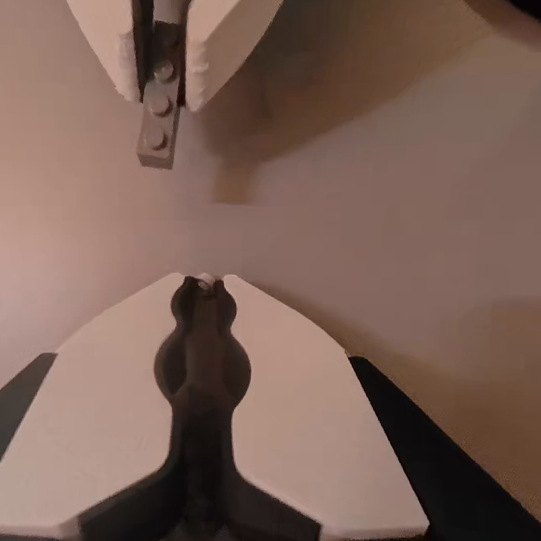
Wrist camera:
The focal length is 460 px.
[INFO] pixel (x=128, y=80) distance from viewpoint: 0.109 metres
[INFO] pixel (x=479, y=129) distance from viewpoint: 0.160 metres
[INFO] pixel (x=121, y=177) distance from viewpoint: 0.148 metres
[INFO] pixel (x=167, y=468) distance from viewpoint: 0.067 metres
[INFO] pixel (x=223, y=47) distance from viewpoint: 0.105 metres
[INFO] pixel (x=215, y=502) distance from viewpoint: 0.138 metres
